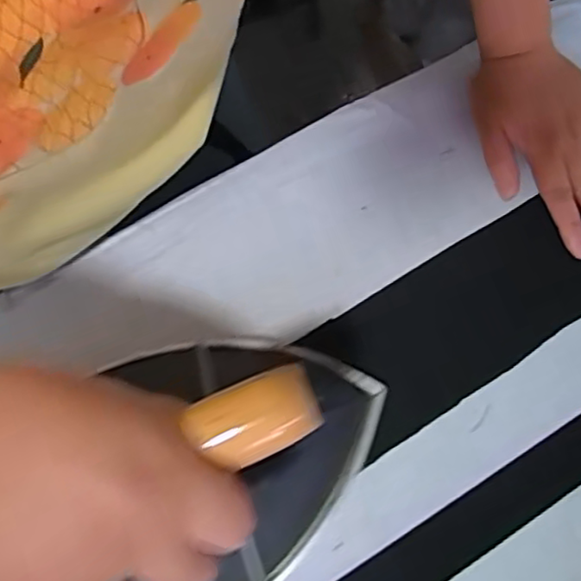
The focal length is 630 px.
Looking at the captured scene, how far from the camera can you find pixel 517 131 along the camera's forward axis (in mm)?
395

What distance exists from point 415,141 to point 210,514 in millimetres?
269

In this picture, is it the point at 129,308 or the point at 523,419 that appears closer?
the point at 523,419

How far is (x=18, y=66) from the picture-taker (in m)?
0.22

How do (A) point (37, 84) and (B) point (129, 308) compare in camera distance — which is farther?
(B) point (129, 308)

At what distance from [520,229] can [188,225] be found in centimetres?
22.1

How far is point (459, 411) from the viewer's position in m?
0.38

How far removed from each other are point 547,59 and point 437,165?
107 mm

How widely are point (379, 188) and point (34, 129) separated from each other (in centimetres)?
22.6

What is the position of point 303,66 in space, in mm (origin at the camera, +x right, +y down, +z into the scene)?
(26, -496, 1345)

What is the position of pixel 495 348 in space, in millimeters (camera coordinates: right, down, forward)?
(127, 35, 383)

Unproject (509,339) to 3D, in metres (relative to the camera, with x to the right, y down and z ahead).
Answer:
(0.136, 0.030, 0.382)

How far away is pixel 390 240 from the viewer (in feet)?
1.35

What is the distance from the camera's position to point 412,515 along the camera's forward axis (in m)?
0.37

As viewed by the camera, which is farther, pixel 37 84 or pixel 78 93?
pixel 78 93

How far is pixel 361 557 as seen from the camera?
1.216ft

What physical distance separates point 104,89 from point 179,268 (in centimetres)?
17.0

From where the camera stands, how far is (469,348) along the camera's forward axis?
1.270 ft

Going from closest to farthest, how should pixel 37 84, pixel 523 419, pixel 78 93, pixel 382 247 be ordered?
1. pixel 37 84
2. pixel 78 93
3. pixel 523 419
4. pixel 382 247

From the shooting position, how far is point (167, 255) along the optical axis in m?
0.44

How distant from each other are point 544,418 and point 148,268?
263 mm

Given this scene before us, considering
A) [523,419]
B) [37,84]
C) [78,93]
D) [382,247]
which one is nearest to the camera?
[37,84]

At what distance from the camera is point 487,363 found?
15.09 inches
